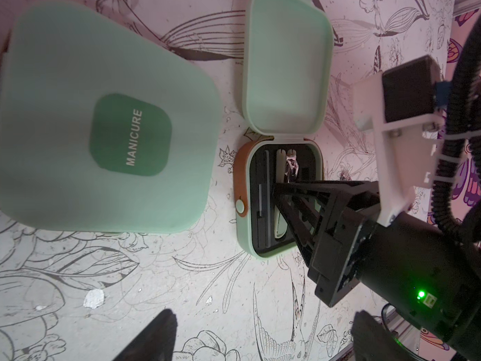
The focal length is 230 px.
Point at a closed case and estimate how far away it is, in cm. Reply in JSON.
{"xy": [101, 125], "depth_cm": 12.5}
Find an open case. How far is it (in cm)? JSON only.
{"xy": [243, 240], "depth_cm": 21.1}
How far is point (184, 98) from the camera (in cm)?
15.1
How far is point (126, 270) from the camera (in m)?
0.165
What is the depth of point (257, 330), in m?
0.253
